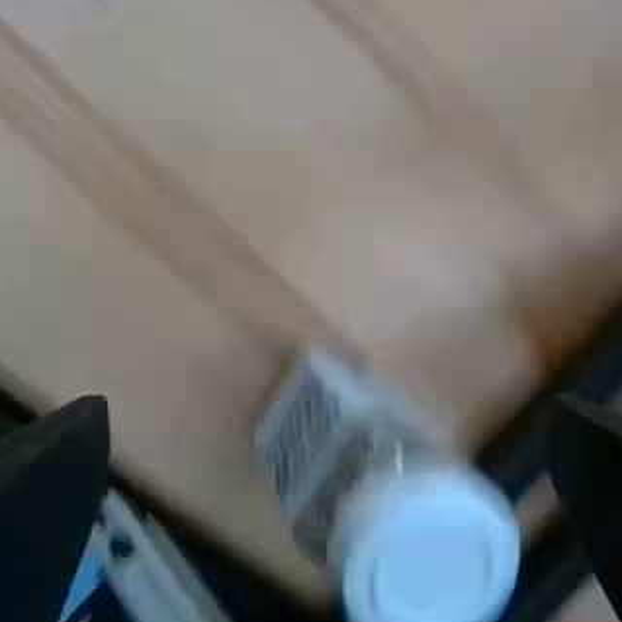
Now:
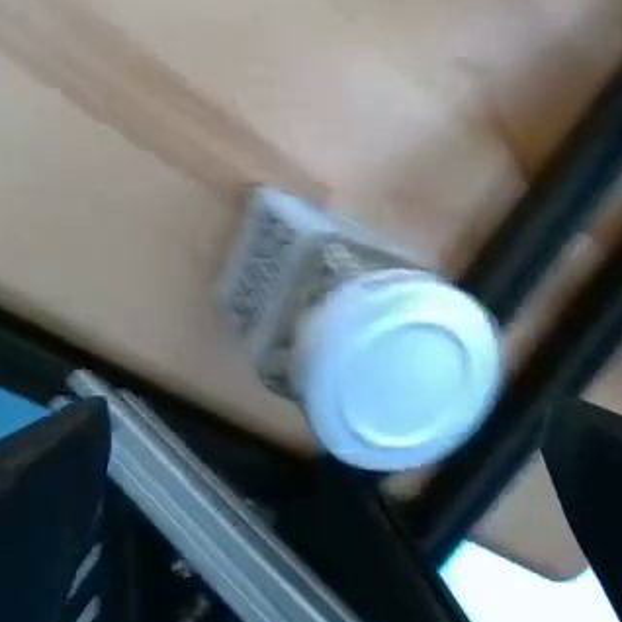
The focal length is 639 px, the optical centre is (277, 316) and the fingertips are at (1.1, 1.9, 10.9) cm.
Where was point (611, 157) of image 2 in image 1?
out of view
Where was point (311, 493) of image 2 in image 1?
out of view
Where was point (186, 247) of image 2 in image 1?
[228, 391]
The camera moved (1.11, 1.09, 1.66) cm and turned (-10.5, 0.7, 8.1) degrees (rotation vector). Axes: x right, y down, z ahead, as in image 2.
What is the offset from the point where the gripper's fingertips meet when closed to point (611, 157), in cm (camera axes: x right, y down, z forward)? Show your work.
Match in image 1: out of view, so can't triangulate
Depth ≈ 23.3 cm
Right of the camera ≈ 12.3 cm
Down from the camera ≈ -5.9 cm
Offset = (right, down, depth) - fingertips = (12.3, -5.9, 23.3) - (1.1, 1.9, 10.9) = (11.2, -7.8, 12.4) cm
Would the fingertips close on that exact spot? no
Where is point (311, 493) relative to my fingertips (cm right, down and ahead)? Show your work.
Match in image 1: out of view, so can't triangulate
Depth ≈ 25.3 cm
Right of the camera = (x - centre x) × depth / focal length = (311 - 277) × 25.3 / 639 = 1.3 cm
Down from the camera = (y - centre y) × depth / focal length = (493 - 316) × 25.3 / 639 = 7.0 cm
Offset = (right, down, depth) - fingertips = (1.3, 7.0, 25.3) - (1.1, 1.9, 10.9) = (0.2, 5.1, 14.4) cm
Would the fingertips close on that exact spot? no
